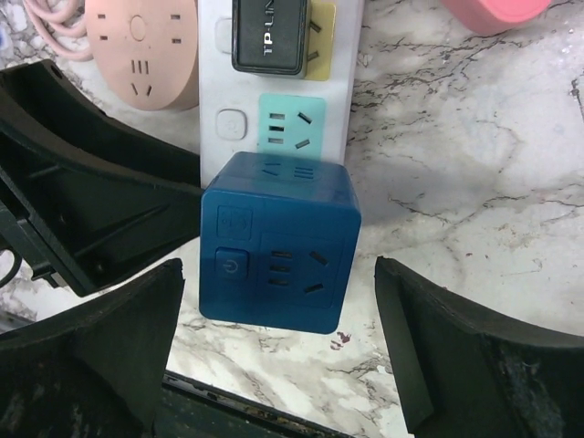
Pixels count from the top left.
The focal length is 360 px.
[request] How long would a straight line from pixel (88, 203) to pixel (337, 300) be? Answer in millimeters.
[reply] around 125 millimeters
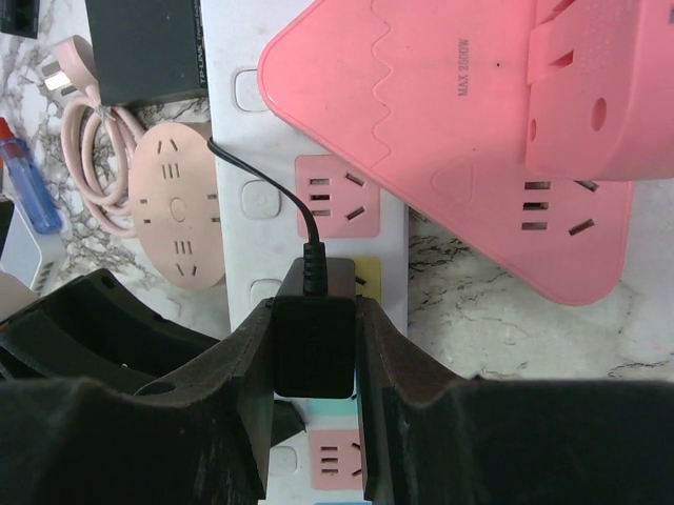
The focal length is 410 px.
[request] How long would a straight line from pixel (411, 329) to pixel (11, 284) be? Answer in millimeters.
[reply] around 190 millimeters
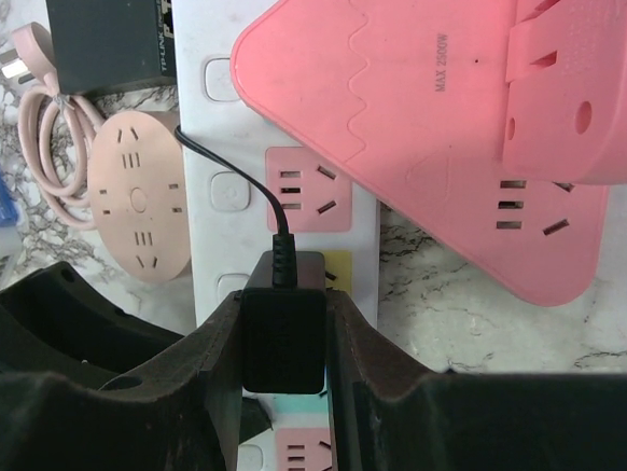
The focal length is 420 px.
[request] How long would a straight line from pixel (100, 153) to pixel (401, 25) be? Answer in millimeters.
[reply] around 202 millimeters
